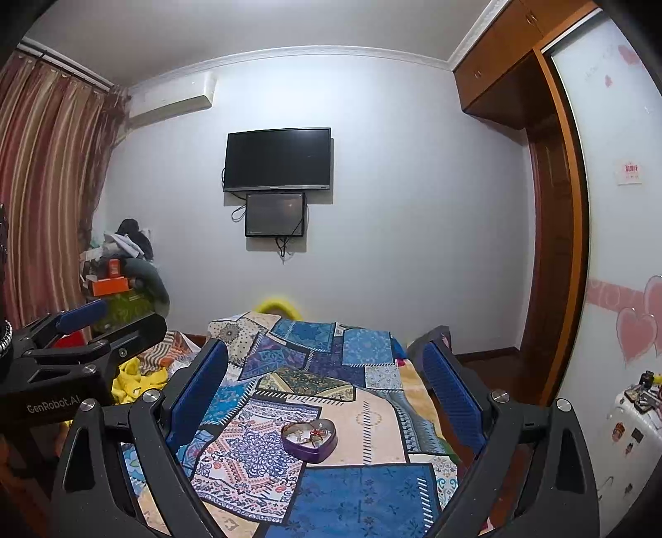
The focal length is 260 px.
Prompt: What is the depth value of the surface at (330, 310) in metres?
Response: About 1.75 m

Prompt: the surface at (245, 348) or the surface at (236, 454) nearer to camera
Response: The surface at (236, 454)

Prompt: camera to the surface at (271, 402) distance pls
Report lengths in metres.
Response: About 0.53 m

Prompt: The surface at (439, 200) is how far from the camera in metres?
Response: About 1.63 m

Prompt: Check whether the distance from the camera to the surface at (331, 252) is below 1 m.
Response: No

